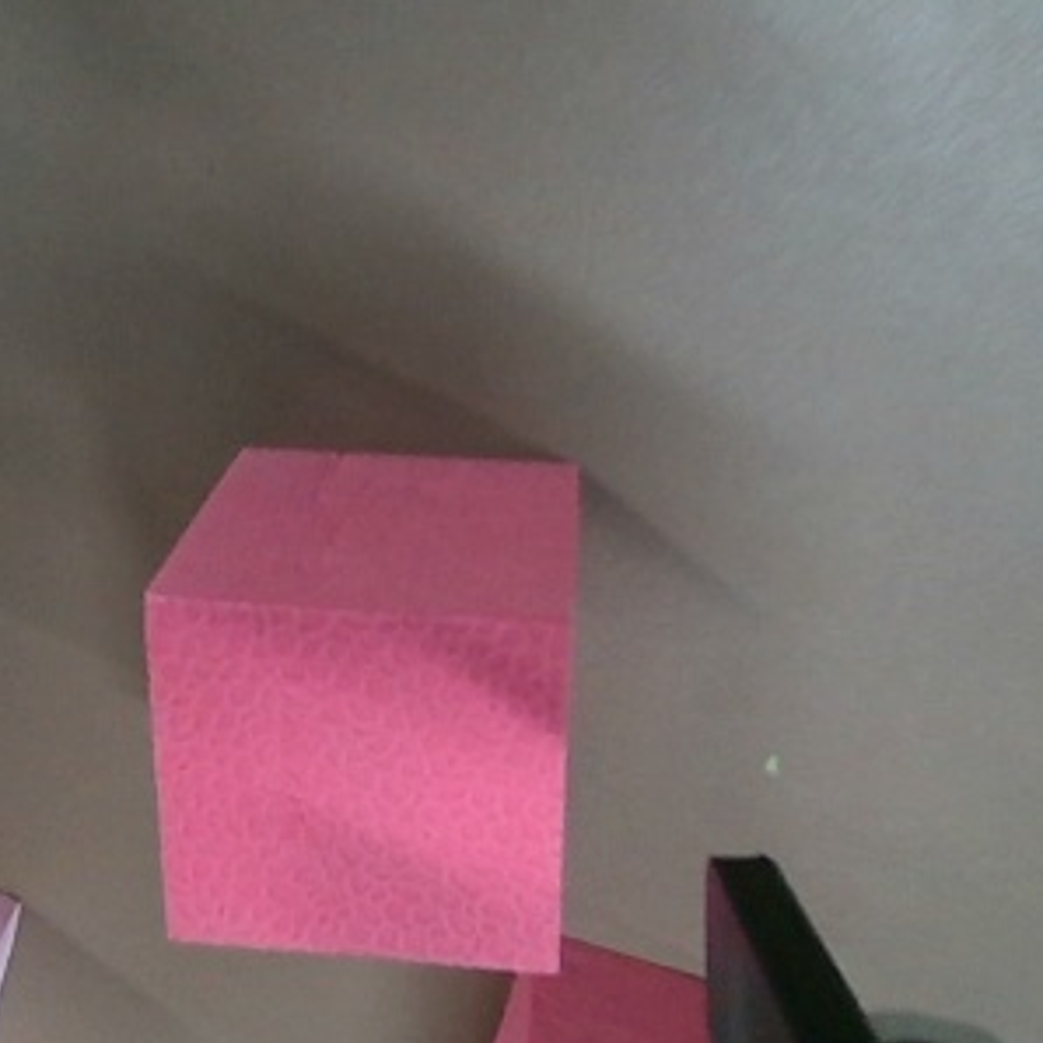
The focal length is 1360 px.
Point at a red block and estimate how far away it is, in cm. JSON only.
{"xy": [358, 621], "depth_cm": 18.7}
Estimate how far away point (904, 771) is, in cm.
24.8
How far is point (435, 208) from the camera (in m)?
0.227
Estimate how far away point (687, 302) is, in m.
0.227
